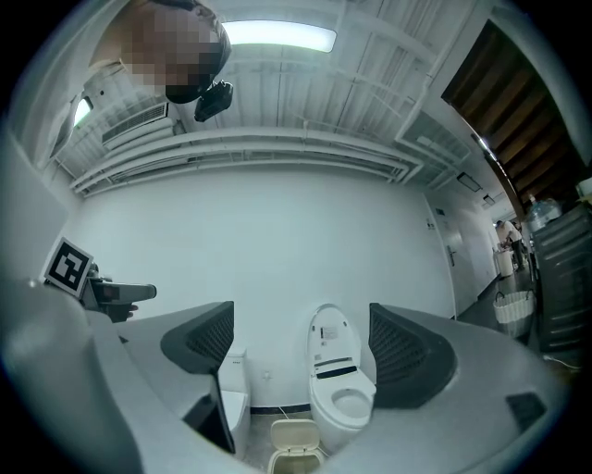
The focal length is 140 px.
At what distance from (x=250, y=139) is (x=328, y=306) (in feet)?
5.996

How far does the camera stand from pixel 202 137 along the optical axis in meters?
1.064

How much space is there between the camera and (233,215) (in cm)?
131.2

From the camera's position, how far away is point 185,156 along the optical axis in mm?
1309

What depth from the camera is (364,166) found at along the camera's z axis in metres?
1.680

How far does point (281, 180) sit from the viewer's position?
1552 mm

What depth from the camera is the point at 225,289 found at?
1046 mm

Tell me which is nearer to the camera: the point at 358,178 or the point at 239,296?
the point at 239,296

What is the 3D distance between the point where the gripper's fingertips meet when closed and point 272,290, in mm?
1079

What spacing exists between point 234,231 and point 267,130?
3.376 feet

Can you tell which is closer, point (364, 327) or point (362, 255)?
point (364, 327)

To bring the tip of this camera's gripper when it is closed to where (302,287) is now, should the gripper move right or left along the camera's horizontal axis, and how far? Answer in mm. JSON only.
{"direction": "right", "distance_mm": 67}

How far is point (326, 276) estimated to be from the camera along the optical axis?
1191 millimetres

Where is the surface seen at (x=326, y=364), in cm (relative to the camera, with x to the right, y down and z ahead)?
(23.0, 94.6, 80.6)

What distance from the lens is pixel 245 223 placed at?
4.241 ft

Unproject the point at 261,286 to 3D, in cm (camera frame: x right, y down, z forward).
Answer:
(-28.5, 41.2, 109.5)

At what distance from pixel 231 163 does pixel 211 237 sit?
0.886 metres

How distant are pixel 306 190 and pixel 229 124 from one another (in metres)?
1.217

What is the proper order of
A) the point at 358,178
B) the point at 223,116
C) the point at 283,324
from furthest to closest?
the point at 358,178 > the point at 223,116 > the point at 283,324

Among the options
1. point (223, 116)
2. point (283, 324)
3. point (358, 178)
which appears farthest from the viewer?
point (358, 178)

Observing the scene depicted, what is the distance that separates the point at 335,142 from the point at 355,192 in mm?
650

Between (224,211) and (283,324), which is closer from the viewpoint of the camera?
(283,324)

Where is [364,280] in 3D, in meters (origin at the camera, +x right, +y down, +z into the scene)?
(0.658, 0.414, 1.218)

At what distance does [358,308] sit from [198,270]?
4.794ft

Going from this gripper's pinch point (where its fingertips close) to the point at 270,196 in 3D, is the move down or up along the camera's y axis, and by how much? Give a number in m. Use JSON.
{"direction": "up", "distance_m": 0.480}

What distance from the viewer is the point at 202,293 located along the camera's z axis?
3.281ft

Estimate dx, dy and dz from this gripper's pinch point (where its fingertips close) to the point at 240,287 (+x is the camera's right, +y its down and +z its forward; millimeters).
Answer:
(-454, 367, 963)
